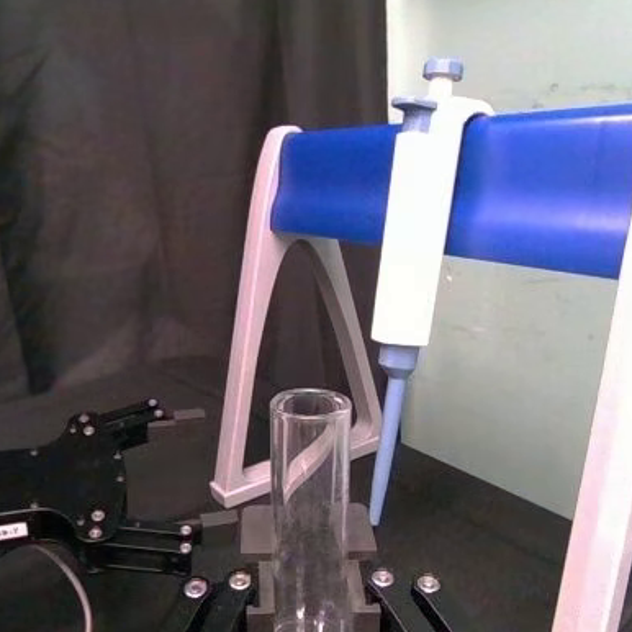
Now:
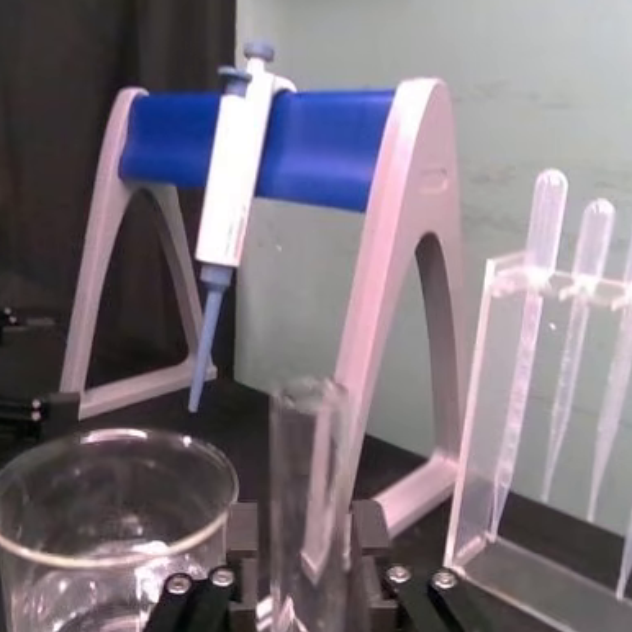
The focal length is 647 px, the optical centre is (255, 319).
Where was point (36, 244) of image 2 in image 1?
[188, 291]
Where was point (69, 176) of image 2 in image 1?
[218, 217]
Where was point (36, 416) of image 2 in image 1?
[186, 547]
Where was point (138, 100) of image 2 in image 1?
[290, 140]
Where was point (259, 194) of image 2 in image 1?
[450, 252]
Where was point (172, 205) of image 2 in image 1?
[332, 252]
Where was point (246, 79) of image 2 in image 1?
[429, 108]
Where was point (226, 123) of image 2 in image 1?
[405, 167]
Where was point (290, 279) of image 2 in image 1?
[465, 312]
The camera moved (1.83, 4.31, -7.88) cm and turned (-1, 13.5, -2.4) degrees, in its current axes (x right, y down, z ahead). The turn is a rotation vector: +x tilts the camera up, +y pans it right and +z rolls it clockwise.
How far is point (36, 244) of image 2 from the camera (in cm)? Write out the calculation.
Match in image 1: (188, 291)
Lens distortion: small
With the camera's turn undone = (188, 291) rotated by (1, -13.5, 2.4) degrees = (28, 272)
Parallax in y = 272 - 244 = 28 px
Pixels from centre = 272 - 319 = -47 px
Depth = (focal length * move down - pixels from centre * move ahead) / parallax = (647 * 4.31 - (-47) * (-7.88)) / 28 = (2788.57 - 370.36) / 28 = 2418.21 / 28 = 86.4 cm
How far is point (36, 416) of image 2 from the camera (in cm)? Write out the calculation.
Match in image 1: (186, 547)
Lens distortion: small
With the camera's turn undone = (186, 547) rotated by (1, -13.5, 2.4) degrees = (16, 540)
Parallax in y = 540 - 416 = 124 px
Pixels from centre = 540 - 319 = 221 px
Depth = (focal length * move down - pixels from centre * move ahead) / parallax = (647 * 4.31 - 221 * (-7.88)) / 124 = (2788.57 - (-1741.48)) / 124 = 4530.05 / 124 = 36.5 cm
